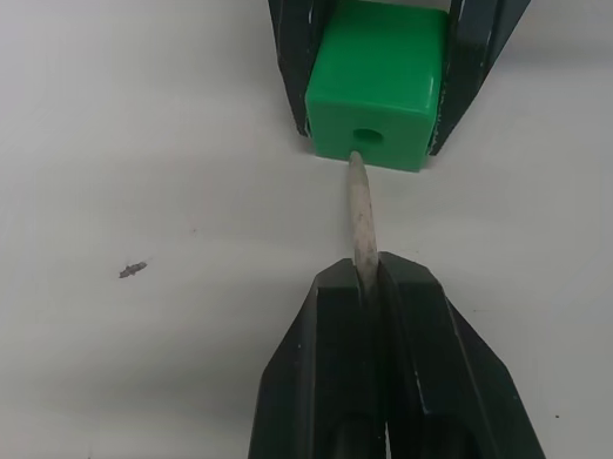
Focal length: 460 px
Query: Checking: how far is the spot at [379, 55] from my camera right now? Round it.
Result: Approx. 4 inches.
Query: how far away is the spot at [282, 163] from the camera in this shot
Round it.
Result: Approx. 5 inches.
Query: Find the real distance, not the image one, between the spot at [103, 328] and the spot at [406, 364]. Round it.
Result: Approx. 3 inches.
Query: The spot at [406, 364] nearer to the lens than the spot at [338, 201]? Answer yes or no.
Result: Yes.
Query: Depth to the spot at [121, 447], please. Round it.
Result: Approx. 4 inches.
